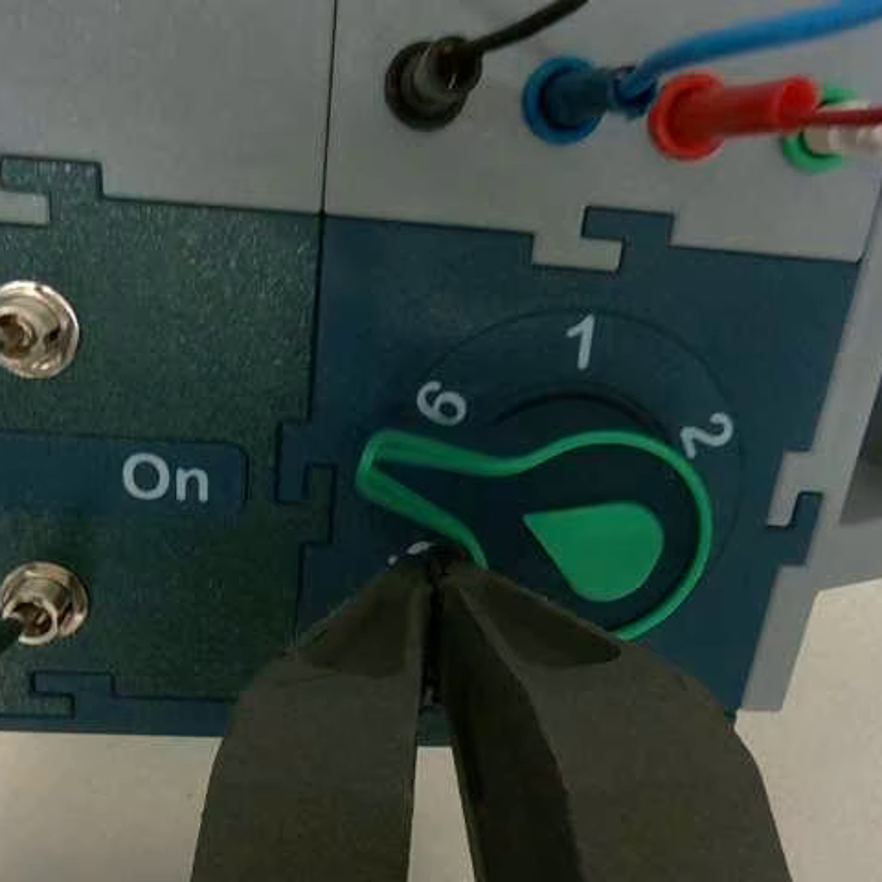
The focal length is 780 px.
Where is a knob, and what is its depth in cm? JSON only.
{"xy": [601, 544], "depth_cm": 13.2}
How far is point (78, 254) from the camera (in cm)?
13.2
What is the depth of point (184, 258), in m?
0.133
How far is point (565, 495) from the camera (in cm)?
13.1
